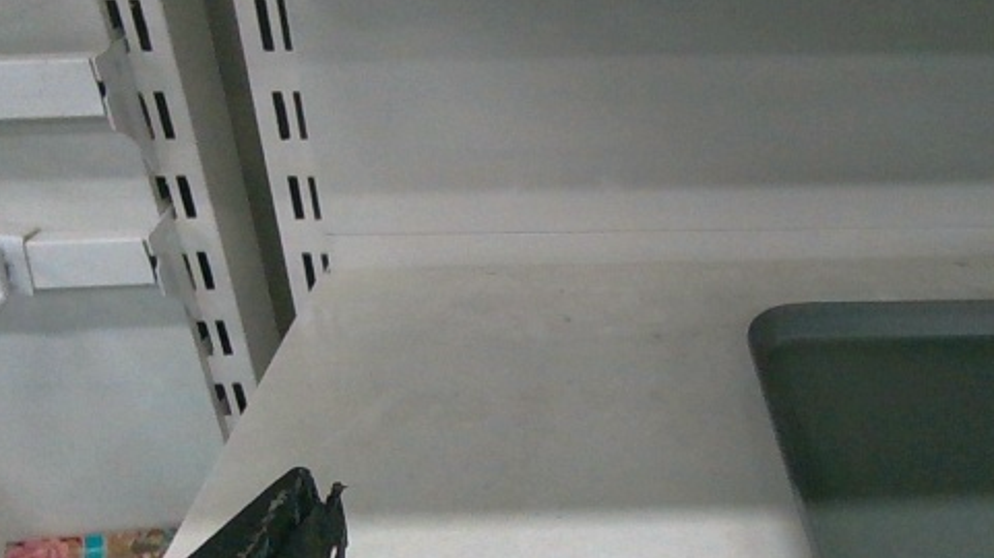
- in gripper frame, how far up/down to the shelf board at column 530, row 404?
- Down 16.7 cm.
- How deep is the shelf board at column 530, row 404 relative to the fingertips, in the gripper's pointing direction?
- Approx. 22.8 cm.
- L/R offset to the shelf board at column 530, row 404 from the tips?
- Left 3.2 cm.
